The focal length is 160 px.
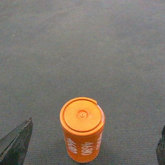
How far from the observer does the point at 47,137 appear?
0.221m

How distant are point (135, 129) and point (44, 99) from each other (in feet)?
0.516

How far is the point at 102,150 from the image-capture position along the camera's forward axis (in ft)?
0.682

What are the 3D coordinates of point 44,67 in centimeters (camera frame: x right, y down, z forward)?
(-8.5, -3.4, 34.8)

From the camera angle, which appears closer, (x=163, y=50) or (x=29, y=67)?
(x=29, y=67)

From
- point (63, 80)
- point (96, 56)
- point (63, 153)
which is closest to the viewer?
point (63, 153)

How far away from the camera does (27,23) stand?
539mm

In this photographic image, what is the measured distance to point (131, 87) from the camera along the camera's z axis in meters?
0.300

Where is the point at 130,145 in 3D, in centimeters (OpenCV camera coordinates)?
(6.7, 8.7, 21.4)

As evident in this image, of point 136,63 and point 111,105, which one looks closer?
point 111,105

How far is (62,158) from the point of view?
19.9cm

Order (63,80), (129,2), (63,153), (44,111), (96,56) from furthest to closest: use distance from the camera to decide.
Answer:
1. (129,2)
2. (96,56)
3. (63,80)
4. (44,111)
5. (63,153)

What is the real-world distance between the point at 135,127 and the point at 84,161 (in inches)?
3.76

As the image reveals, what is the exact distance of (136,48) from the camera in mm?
408

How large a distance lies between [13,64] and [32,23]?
0.783ft

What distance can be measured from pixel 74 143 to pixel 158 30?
46.1cm

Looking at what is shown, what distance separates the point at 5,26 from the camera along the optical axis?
52.1 cm

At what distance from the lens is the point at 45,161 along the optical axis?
19.7 cm

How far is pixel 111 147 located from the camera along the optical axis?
211mm

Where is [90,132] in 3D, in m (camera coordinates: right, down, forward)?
(0.008, 0.047, 0.142)

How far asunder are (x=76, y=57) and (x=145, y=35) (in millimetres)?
227

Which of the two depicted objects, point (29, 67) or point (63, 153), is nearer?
point (63, 153)

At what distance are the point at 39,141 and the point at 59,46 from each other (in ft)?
0.875
